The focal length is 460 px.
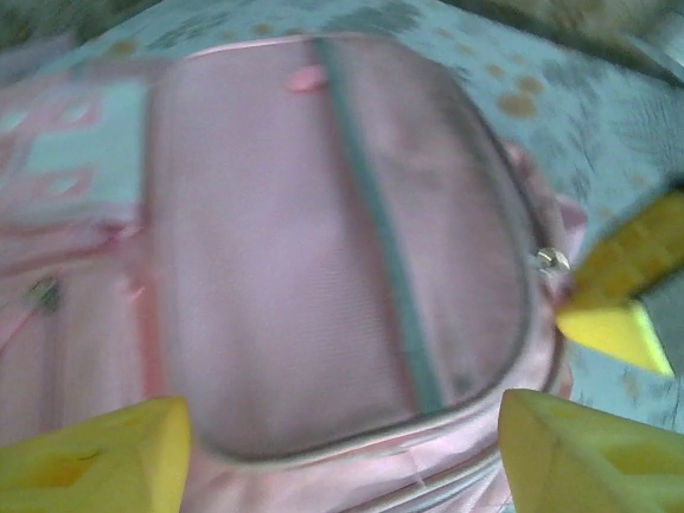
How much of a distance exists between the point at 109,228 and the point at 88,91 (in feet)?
0.347

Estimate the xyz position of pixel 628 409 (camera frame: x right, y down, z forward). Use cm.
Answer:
(17.9, 9.6, 29.0)

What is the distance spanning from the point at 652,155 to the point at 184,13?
1.637 ft

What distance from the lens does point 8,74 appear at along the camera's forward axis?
430 millimetres

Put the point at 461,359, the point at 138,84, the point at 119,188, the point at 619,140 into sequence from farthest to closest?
the point at 619,140 > the point at 138,84 > the point at 119,188 > the point at 461,359

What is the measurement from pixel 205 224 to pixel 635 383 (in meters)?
0.286

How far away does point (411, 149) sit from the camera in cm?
21.3

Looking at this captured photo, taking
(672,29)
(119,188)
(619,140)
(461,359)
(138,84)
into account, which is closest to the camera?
(672,29)

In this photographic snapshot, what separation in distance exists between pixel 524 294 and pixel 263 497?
0.115m

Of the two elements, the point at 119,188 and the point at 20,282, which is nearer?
the point at 20,282

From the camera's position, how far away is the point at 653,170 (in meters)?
0.414

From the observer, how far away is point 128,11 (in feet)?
1.660

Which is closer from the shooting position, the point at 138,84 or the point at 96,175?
the point at 96,175

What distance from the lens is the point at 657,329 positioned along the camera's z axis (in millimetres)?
155

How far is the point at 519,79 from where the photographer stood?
18.69 inches

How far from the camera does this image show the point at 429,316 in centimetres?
17.4

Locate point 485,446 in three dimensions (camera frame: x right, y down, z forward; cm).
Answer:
(5.3, 7.1, 17.3)

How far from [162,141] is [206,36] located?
0.318m

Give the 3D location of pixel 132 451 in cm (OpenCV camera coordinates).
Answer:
(-3.2, 3.0, 7.1)

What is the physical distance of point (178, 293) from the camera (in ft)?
0.574

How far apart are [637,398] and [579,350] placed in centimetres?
4.3

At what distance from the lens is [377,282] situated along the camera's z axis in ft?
0.600
